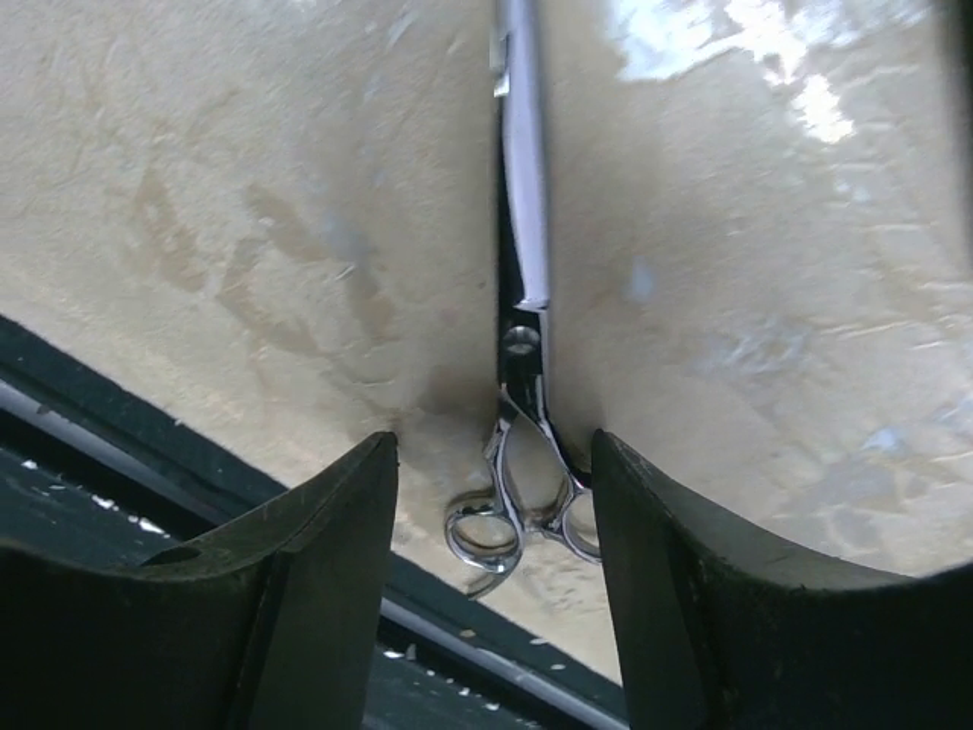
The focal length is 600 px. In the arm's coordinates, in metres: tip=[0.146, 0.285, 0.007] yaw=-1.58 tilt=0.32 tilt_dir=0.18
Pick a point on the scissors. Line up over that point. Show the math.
Scissors: at (522, 186)
Spot straight below the gripper: (493, 443)
Gap right in the picture: about 0.006 m
Gap up in the picture: about 0.064 m
Picture right, in the arm's axes = (cos(yaw), sin(yaw)) = (cos(-1.58), sin(-1.58)) = (-0.009, -1.000)
Picture up, in the arm's axes = (-sin(yaw), cos(yaw)) = (1.000, -0.009)
Move = gap right * picture right + gap up * picture up = 0.006 * (-0.009, -1.000) + 0.064 * (1.000, -0.009) = (0.064, -0.007) m
Goal = tip + move = (0.146, 0.285) + (0.064, -0.007) = (0.210, 0.278) m
Distance to move = sqrt(0.064^2 + (-0.007)^2) = 0.064 m
Lined up before the move (within 0.02 m)? 0.064 >= 0.02, so no
